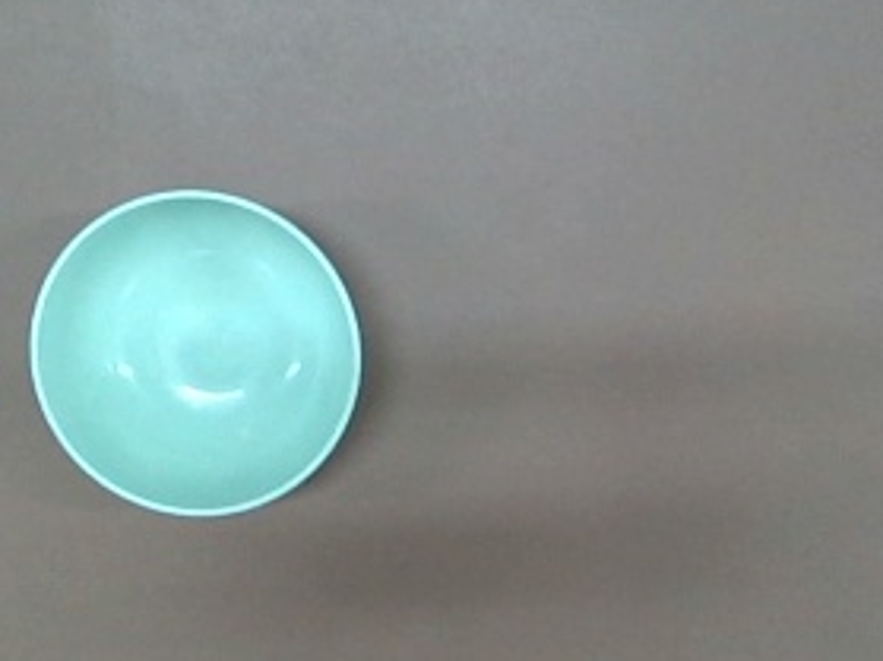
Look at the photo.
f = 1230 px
Question: Could you estimate how far the green bowl seen at (197, 346) is from the camera (metres)? Roughly is fine. Digits only.
Answer: 0.54

Question: I'm wondering whether the green bowl seen at (197, 346) is less wide than 0.2 m. Answer yes or no.
Answer: yes

